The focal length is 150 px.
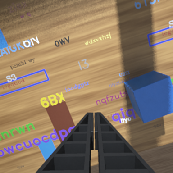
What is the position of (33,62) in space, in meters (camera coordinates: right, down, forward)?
(-0.082, -0.036, 0.228)

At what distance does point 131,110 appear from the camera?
0.801 feet

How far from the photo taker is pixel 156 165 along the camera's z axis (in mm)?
1050

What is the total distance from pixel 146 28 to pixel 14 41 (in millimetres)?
196

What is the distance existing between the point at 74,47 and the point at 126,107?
0.130 m

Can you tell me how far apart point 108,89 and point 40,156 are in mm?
175

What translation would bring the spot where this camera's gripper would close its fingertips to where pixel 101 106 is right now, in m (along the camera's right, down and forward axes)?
(0.017, -0.002, 0.093)

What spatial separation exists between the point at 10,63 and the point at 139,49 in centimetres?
20.0

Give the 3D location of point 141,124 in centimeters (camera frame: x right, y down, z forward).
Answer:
(9.6, 6.7, 25.0)

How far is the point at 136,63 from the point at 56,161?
18.8cm

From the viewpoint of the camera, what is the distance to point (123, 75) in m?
0.230

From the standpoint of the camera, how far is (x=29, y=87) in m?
0.238

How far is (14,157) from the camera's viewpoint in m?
0.272

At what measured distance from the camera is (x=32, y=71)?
23.2cm

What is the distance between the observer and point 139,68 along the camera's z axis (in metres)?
0.226

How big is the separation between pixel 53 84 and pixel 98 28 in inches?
4.38

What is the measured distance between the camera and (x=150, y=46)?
8.54 inches

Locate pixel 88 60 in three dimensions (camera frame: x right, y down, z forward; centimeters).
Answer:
(0.4, -4.1, 22.5)

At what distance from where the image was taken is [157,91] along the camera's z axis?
0.183 metres
